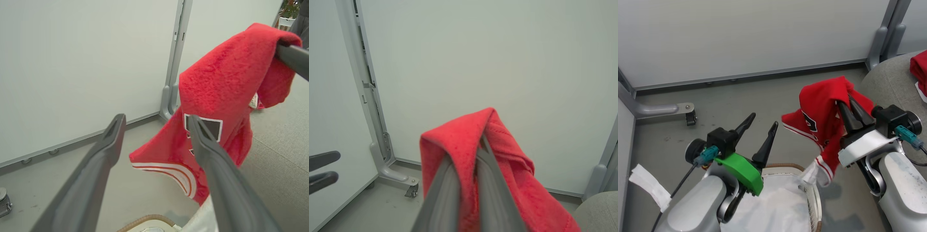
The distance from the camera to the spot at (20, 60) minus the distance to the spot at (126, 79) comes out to -0.246 m.
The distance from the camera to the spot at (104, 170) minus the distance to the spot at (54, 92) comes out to -0.428 m.
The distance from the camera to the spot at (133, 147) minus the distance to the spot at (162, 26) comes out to 0.129 m.
